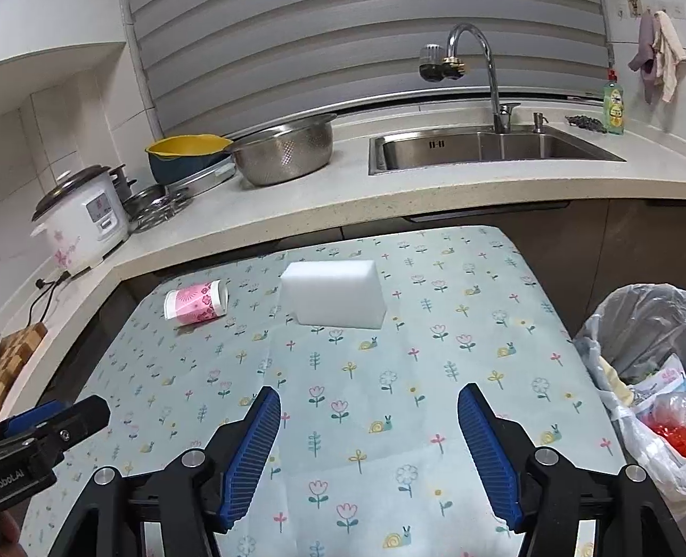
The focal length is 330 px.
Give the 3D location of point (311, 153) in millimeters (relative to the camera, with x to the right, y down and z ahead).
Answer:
(-70, -272, 680)

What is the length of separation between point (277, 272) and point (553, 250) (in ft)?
1.625

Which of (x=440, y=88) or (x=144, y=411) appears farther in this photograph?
(x=440, y=88)

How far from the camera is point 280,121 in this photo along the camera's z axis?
0.997m

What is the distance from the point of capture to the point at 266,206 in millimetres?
583

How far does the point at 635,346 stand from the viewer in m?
0.318

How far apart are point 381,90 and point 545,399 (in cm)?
99.8

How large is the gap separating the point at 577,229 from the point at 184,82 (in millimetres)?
1230

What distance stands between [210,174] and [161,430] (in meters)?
0.758

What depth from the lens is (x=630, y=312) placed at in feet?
0.963

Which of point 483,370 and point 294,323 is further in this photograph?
point 294,323

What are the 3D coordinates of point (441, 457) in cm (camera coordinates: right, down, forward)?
(7.1, 13.1, 20.9)

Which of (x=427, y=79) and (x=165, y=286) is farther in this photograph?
(x=427, y=79)

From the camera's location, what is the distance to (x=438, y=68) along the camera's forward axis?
24.32 inches

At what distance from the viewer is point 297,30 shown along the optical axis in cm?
81.7

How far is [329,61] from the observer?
34.66 inches

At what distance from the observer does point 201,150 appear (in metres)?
0.962
